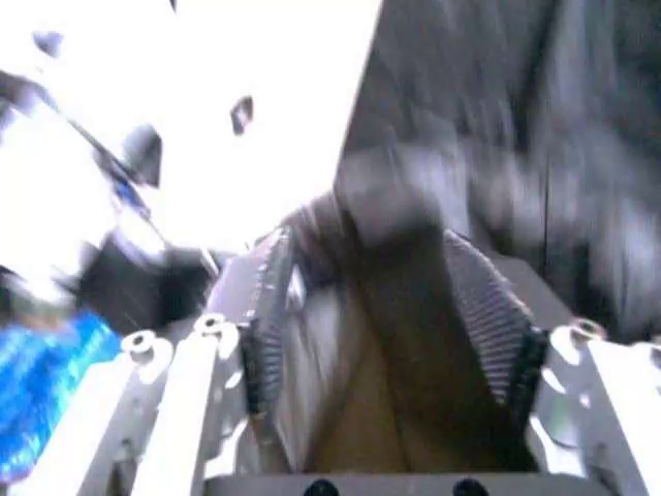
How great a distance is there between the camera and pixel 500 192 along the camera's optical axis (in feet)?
1.082

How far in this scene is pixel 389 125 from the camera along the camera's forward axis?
36.3 centimetres

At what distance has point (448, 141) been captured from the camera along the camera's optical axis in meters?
0.355

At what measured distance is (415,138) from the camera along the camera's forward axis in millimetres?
365

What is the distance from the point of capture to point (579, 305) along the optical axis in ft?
0.996

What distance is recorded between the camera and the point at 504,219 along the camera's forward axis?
32.8cm

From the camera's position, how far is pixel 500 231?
0.331 meters

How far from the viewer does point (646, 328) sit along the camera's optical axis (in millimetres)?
283

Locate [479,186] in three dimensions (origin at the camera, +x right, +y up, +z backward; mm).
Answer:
(157, 50, -340)

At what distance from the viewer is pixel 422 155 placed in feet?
1.186
